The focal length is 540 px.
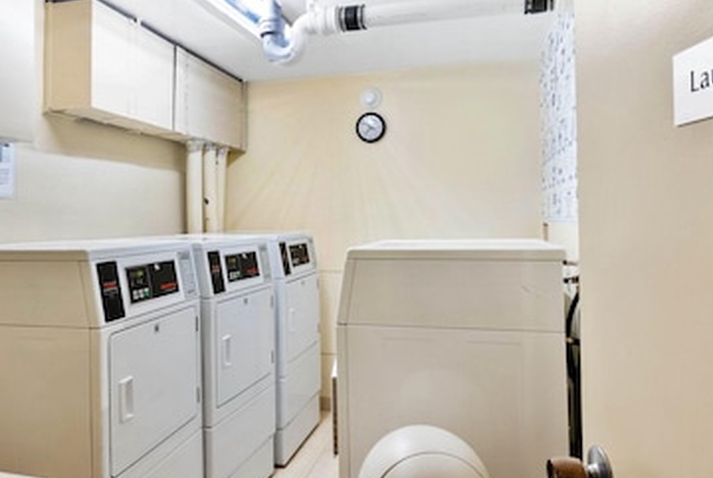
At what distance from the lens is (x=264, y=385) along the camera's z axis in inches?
113

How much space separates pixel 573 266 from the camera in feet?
7.60

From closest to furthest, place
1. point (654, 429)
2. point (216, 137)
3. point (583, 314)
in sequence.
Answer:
1. point (654, 429)
2. point (583, 314)
3. point (216, 137)

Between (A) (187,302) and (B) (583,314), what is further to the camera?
(A) (187,302)

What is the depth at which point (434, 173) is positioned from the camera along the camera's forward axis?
3.84 metres

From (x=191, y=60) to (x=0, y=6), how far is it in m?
1.51

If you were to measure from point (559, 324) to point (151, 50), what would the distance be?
8.09ft

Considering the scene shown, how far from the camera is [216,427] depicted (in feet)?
7.73

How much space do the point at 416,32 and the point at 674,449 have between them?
2.79 metres

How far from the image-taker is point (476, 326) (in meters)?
1.69

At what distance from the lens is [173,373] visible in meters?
2.07

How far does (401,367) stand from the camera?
1735 mm

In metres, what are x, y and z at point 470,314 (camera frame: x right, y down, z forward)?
(0.35, 0.23, 1.69)

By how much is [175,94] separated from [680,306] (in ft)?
9.72

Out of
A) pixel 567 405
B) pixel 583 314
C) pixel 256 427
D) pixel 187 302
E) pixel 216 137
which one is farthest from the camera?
pixel 216 137

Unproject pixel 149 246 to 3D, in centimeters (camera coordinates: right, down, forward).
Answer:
(-81, 3, 205)

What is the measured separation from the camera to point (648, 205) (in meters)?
0.78

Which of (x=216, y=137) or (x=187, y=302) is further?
(x=216, y=137)

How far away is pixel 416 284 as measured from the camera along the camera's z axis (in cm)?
174

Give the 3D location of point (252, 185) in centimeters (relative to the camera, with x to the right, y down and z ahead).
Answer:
(-81, -41, 412)

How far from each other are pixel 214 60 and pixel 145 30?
0.74 metres

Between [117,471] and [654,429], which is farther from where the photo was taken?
[117,471]

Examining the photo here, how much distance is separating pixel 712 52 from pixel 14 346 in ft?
6.40
